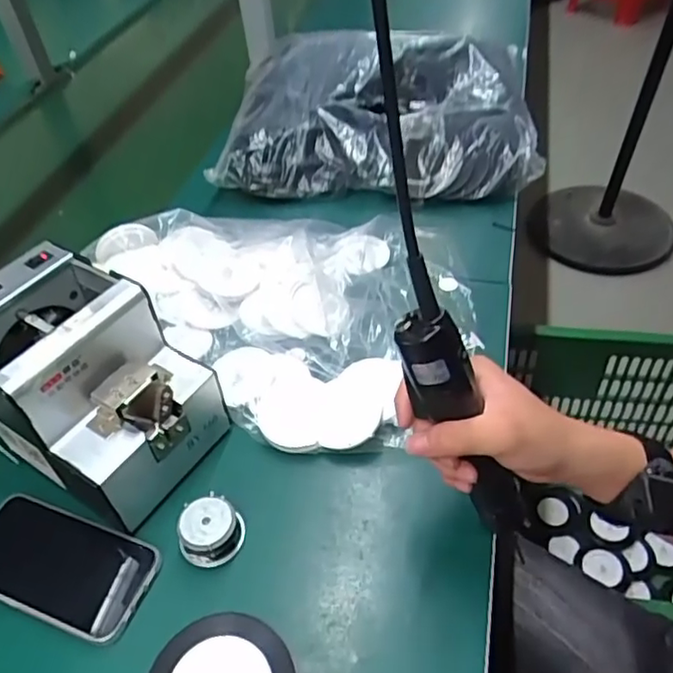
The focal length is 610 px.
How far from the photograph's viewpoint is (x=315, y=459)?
52.5 centimetres

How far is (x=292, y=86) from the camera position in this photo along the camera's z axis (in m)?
0.851

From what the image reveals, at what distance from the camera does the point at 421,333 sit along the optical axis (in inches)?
14.37

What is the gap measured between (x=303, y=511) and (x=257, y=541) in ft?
0.140

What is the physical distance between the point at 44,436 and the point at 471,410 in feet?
0.987

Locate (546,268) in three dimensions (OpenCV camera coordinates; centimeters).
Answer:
(62.8, -20.4, 182.3)

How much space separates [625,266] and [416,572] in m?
1.683

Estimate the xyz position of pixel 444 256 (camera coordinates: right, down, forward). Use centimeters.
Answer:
(12.2, -9.0, 68.8)

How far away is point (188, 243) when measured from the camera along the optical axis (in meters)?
0.672

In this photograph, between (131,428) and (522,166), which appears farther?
(522,166)

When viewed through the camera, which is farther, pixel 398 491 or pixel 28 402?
pixel 398 491

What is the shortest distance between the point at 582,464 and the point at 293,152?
53.9 cm

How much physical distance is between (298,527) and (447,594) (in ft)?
0.404

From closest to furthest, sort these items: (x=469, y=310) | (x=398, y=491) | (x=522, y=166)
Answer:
1. (x=398, y=491)
2. (x=469, y=310)
3. (x=522, y=166)

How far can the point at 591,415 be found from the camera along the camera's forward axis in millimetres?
1178

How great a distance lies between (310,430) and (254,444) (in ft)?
0.179

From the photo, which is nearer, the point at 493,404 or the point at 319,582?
the point at 493,404

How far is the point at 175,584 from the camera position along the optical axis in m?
0.451

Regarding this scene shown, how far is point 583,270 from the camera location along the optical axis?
187.4 centimetres

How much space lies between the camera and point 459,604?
44.0 centimetres

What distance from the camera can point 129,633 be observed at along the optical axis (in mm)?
425

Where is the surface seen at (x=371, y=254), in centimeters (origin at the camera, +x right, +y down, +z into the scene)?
(3.9, -9.2, 68.5)

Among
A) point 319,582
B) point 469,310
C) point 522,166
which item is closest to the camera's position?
point 319,582
